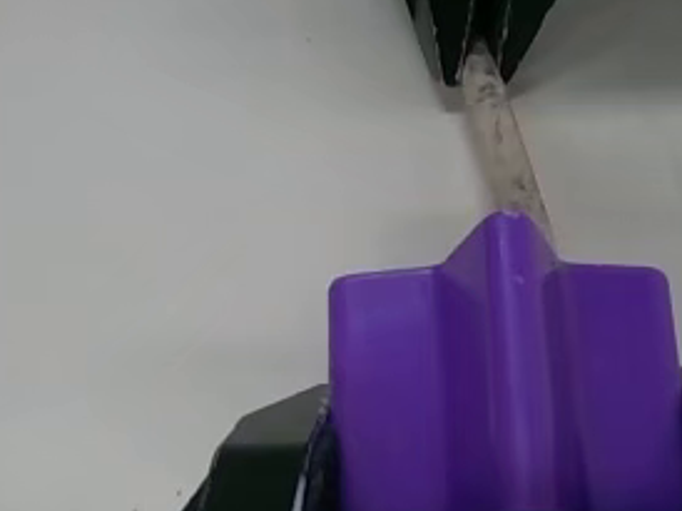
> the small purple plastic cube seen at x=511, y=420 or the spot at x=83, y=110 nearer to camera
The small purple plastic cube seen at x=511, y=420.
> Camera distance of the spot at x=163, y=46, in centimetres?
13.6 centimetres.
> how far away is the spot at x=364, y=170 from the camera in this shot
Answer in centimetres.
12.5 centimetres.
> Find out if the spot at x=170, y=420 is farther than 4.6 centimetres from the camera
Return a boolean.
True
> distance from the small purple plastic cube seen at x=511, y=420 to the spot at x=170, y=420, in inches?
1.9 inches.
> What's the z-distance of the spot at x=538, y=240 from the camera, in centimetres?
8.3 centimetres.
